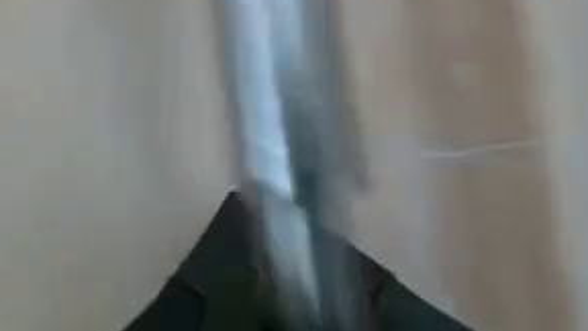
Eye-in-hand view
### What is the depth value of the point at (135, 311)? In mm, please.
101

### What's the depth of the point at (25, 180) in this frame? In mm, please.
100

### Which is nearer to the camera, would you say: the point at (141, 170) or the point at (511, 13)?
point at (141, 170)

### Can you estimate how far the point at (488, 193) is from the point at (550, 303)? In mm, please.
20

